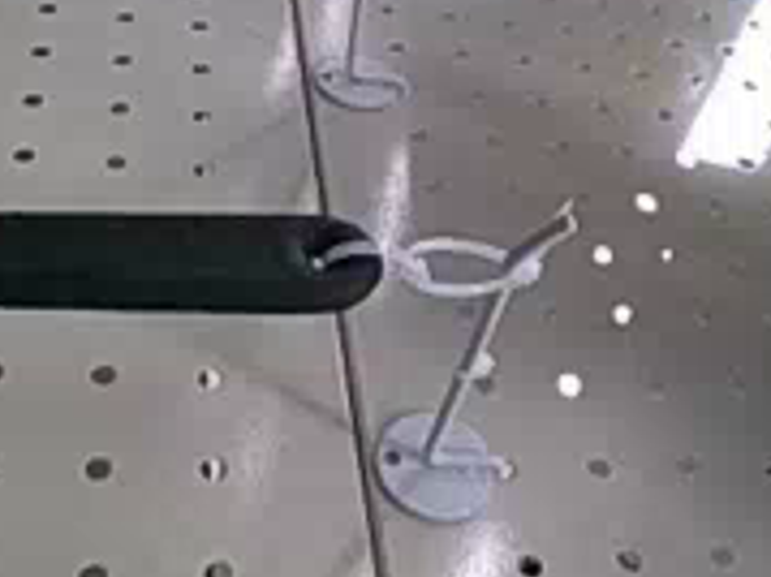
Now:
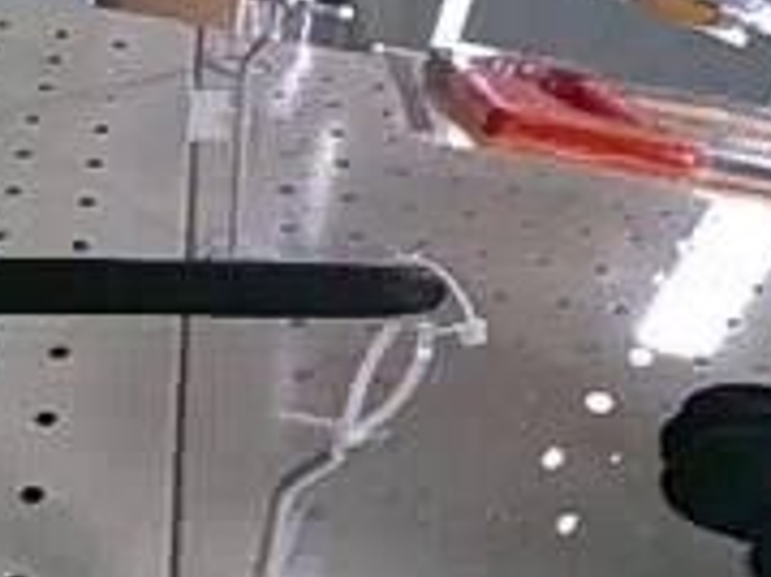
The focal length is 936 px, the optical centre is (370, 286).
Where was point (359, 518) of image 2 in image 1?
[506, 316]
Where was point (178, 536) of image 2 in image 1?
[346, 334]
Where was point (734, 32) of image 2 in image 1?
out of view
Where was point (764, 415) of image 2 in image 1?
out of view
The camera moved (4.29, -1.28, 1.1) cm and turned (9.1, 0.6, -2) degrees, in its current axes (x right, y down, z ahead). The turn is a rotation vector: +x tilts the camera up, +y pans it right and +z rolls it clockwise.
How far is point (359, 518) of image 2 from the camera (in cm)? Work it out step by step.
In image 1: (506, 316)
Lens distortion: small
Corrected for the turn = (506, 316) rotated by (-9.1, -0.6, 2) degrees = (495, 471)
Disparity in x = 495 − 359 = 136 px
Pixels from centre = 495 − 370 = 125 px
Depth = (focal length × move right − pixels from centre × move ahead) / disparity = (936 × 4.29 − 125 × 1.1) / 136 = (4015.44 − 137.5) / 136 = 3877.94 / 136 = 28.5 cm
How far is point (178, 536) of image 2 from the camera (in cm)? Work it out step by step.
In image 1: (346, 334)
Lens distortion: small
Corrected for the turn = (346, 334) rotated by (-9.1, -0.6, 2) degrees = (331, 485)
Disparity in x = 331 − 178 = 153 px
Pixels from centre = 331 − 370 = -39 px
Depth = (focal length × move right − pixels from centre × move ahead) / disparity = (936 × 4.29 − (-39) × 1.1) / 153 = (4015.44 − (-42.9)) / 153 = 4058.34 / 153 = 26.5 cm
